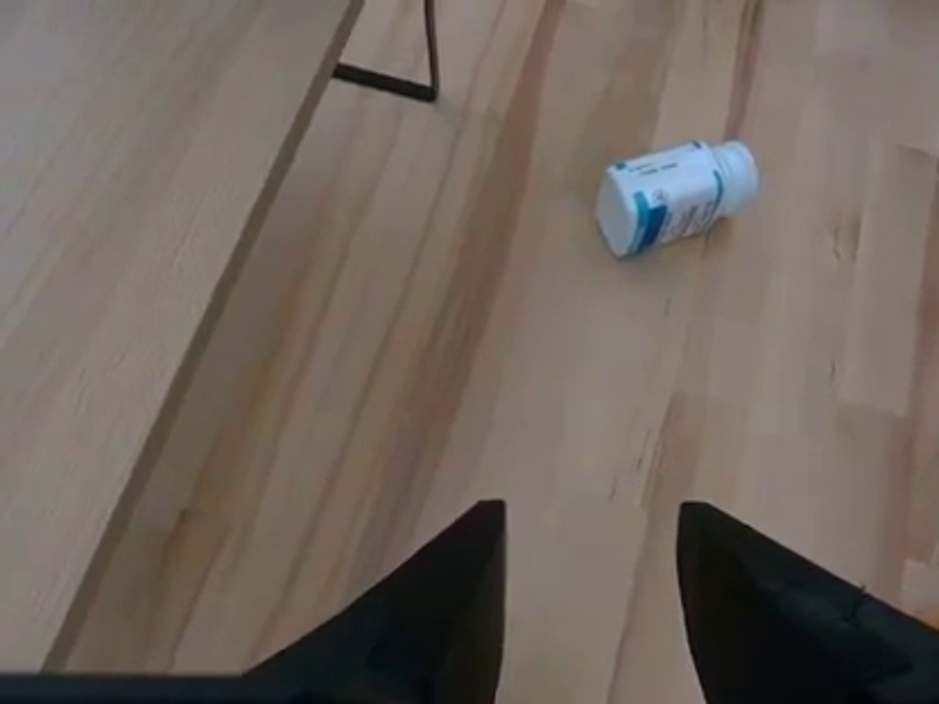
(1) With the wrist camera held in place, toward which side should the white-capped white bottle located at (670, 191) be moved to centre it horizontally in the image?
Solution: left
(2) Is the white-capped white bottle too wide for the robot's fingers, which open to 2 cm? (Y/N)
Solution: Y
